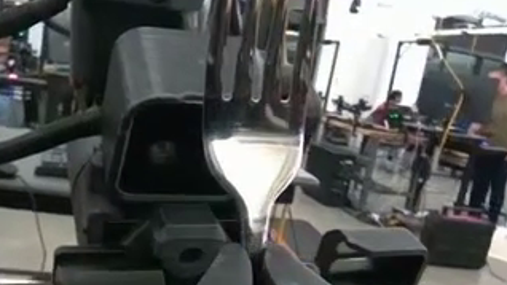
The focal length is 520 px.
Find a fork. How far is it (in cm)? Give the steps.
Pixel: (254, 123)
Opposite edges: (207, 69), (306, 81)
Size in pixels = √((306 − 207)² + (81 − 69)²) = 100 px
Actual size ≈ 2.3 cm
Distance from the camera = focal length × actual size ÷ size in pixels = 520 × 2.3 ÷ 100 = 12.0 cm
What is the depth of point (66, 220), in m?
1.01
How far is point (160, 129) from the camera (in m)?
0.16
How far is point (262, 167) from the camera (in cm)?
11.4
